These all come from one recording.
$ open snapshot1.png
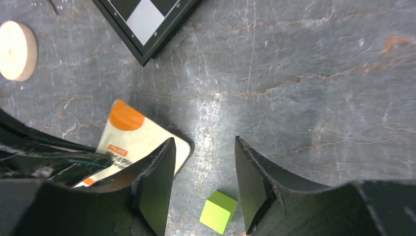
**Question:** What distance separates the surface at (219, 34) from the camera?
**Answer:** 20.7 cm

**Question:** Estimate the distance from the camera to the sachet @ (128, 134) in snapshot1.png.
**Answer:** 22.5 cm

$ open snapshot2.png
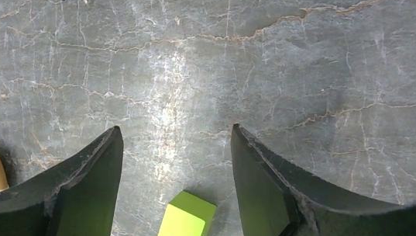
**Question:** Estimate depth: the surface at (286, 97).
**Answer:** 19.9 cm

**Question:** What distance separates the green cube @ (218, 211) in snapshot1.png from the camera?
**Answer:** 19.2 cm

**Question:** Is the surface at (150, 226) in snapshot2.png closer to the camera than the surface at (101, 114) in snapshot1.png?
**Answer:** yes

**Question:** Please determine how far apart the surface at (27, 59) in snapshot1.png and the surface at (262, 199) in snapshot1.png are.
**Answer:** 39.0 cm

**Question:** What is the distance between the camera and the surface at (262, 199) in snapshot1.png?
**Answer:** 7.6 cm

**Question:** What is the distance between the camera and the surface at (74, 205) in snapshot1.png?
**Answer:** 4.1 cm

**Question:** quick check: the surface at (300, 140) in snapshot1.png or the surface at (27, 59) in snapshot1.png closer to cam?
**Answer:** the surface at (300, 140) in snapshot1.png

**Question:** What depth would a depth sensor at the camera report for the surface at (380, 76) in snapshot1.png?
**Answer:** 15.9 cm

